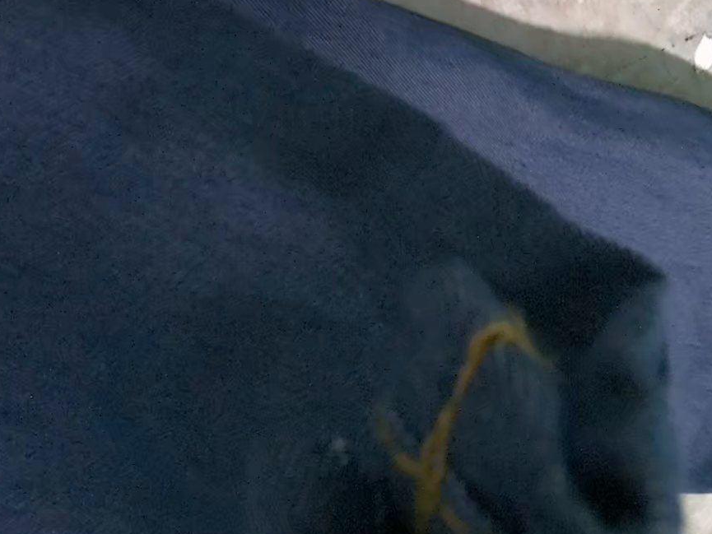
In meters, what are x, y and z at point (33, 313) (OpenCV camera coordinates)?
(-0.076, 0.012, 0.165)

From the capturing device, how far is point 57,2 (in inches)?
5.98

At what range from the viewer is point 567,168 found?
21.6 cm

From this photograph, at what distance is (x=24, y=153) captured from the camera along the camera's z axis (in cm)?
15.6

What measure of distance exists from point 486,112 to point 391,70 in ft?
0.123

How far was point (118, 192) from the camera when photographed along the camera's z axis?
0.161 m

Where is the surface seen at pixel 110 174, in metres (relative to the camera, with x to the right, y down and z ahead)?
(-0.057, -0.021, 0.160)

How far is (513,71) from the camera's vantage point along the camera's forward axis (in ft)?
0.640

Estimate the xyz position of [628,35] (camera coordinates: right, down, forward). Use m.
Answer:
(0.113, -0.091, 0.215)

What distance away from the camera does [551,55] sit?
210 millimetres

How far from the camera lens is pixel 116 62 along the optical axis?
158 millimetres

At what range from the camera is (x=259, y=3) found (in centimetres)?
17.0

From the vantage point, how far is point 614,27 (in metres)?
0.212
